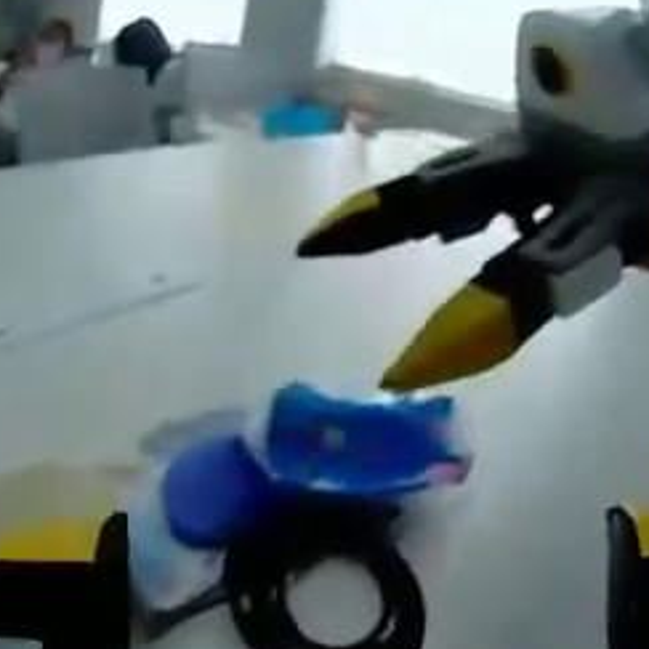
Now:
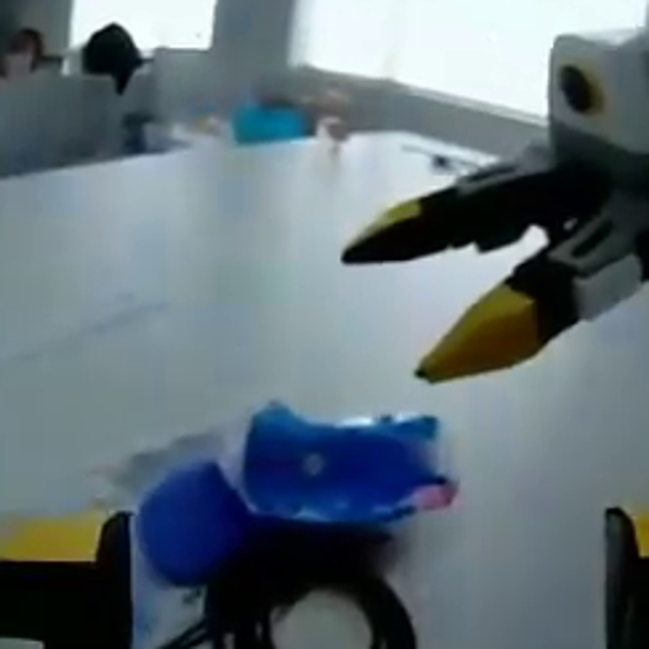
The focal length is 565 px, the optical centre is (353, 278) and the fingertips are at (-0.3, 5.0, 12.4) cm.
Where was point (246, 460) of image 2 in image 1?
[269, 432]
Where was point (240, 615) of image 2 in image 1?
[257, 579]
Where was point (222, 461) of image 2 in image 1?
[245, 432]
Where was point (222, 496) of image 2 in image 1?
[243, 465]
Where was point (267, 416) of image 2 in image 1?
[289, 392]
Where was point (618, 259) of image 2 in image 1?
[597, 252]
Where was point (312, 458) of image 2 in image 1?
[332, 432]
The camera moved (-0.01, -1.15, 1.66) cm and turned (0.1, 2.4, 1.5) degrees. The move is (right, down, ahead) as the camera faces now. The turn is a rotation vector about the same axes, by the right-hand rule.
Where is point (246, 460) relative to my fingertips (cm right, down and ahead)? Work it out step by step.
Same point in image 1: (269, 432)
Lens distortion: too large to triangulate
Depth by eye: about 30.5 cm
Right of the camera: about -6.0 cm
Down from the camera: about 10.3 cm
From the fingertips = (right, down, depth) - fingertips = (-6.0, 10.3, 30.5) - (-0.3, 5.0, 12.4) = (-5.7, 5.3, 18.1) cm
If I closed now, would that point be between the fingertips? no
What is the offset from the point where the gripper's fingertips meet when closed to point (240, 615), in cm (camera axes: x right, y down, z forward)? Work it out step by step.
Same point in image 1: (257, 579)
Lens distortion: too large to triangulate
Depth by eye: about 24.9 cm
Right of the camera: about -5.8 cm
Down from the camera: about 17.3 cm
From the fingertips = (right, down, depth) - fingertips = (-5.8, 17.3, 24.9) - (-0.3, 5.0, 12.4) = (-5.5, 12.3, 12.5) cm
If I closed now, would that point be between the fingertips? no
